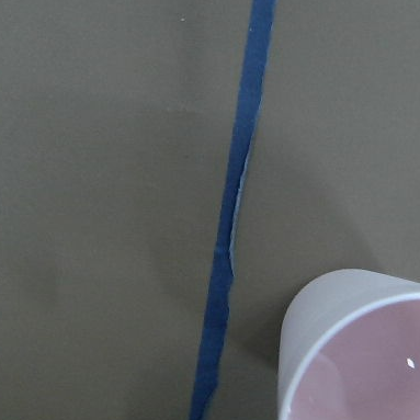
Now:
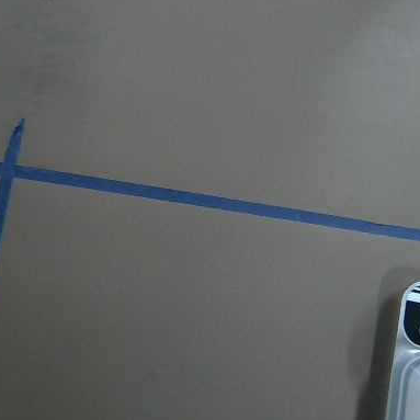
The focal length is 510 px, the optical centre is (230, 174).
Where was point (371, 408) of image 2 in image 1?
out of view
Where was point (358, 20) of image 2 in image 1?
out of view
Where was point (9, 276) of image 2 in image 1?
[287, 123]
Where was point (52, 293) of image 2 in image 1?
[363, 153]
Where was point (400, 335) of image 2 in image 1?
out of view
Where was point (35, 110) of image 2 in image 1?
out of view
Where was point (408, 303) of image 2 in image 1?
out of view
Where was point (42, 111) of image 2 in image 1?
out of view
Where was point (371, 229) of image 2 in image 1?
out of view
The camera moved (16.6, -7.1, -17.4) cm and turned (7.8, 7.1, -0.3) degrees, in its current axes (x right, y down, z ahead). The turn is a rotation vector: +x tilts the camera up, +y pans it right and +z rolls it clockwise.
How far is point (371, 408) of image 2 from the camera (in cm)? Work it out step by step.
Match in image 1: out of view, so can't triangulate
Estimated depth ≈ 41.4 cm
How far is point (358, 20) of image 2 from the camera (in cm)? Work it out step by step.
Match in image 1: out of view, so can't triangulate
Estimated depth ≈ 45.5 cm
